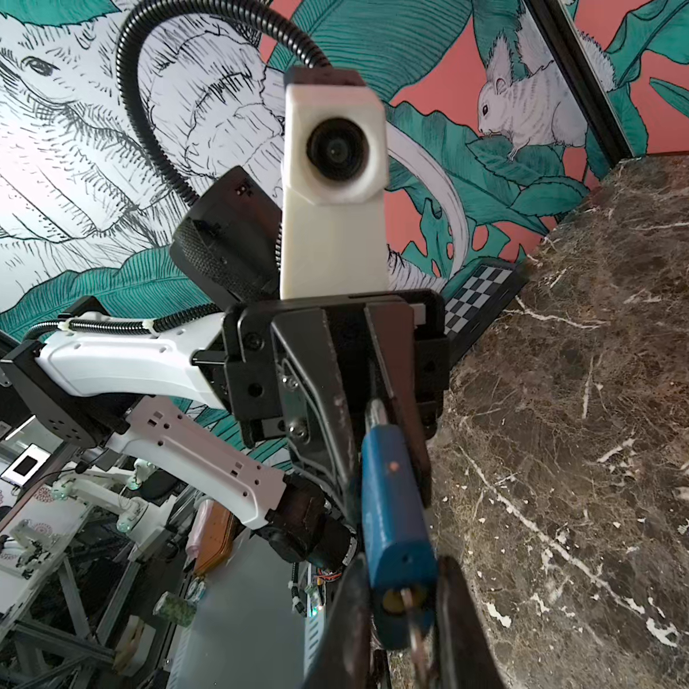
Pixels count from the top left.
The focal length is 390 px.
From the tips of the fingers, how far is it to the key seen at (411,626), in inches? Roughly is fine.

1 in

